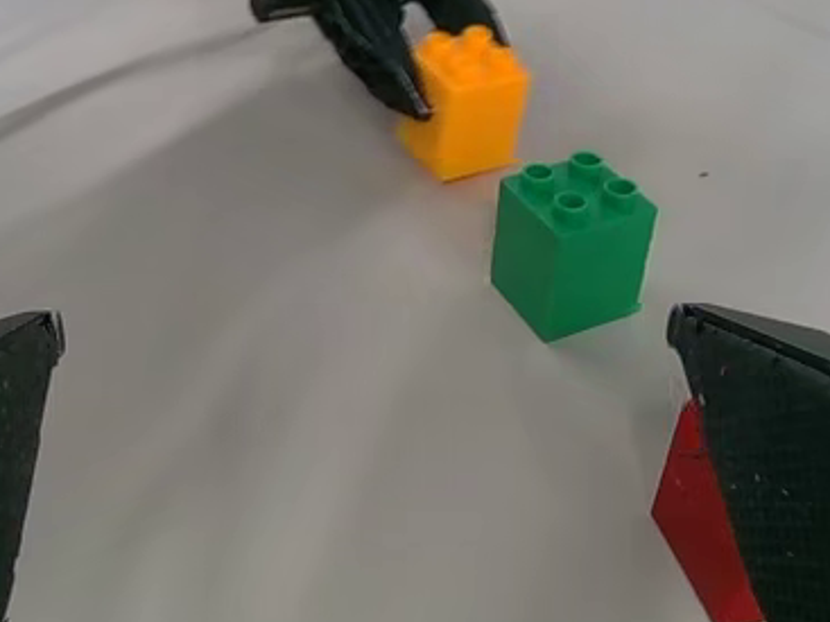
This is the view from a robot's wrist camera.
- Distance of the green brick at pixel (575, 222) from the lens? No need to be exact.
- 24 centimeters
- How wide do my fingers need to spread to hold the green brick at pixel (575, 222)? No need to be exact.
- 4 centimeters
